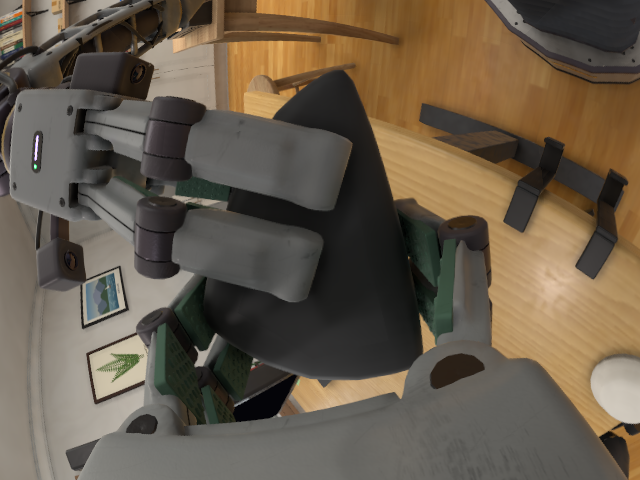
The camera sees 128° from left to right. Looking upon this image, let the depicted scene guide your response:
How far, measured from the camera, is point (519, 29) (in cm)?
42.8

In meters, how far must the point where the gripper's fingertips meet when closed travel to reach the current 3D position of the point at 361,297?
0.035

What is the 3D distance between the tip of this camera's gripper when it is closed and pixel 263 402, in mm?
450

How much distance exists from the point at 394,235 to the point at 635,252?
25.4 cm

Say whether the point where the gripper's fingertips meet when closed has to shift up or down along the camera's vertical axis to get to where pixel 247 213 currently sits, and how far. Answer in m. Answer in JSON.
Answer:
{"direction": "up", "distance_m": 0.031}

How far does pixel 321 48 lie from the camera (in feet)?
4.254

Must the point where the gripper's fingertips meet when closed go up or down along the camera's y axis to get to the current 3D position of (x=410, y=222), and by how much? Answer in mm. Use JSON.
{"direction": "up", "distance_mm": 29}

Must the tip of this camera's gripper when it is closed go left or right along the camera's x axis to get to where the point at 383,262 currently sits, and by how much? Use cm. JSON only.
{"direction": "right", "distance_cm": 2.2}

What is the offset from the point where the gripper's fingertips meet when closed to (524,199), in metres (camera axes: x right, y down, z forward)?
(0.185, -0.059, 0.084)

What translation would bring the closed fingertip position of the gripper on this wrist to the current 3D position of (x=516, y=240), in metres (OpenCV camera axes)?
(0.193, -0.022, 0.108)

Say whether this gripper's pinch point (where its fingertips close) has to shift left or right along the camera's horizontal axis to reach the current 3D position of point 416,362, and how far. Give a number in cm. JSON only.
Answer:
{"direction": "right", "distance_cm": 1.6}

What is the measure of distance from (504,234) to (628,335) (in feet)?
0.568

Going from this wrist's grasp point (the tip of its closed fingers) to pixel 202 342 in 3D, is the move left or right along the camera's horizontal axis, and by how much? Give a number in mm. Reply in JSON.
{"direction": "left", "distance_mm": 42}

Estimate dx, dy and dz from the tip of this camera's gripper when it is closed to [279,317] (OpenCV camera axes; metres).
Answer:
(-0.013, 0.005, -0.029)

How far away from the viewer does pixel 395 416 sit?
3.0 cm

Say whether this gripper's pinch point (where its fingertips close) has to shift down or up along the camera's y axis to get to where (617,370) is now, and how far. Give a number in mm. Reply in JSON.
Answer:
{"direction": "down", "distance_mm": 101}

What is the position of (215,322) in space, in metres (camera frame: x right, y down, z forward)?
(-0.040, 0.031, 0.102)

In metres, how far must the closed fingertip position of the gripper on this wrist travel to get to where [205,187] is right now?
0.094

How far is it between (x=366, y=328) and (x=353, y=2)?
1.468m

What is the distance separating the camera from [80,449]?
0.228 meters
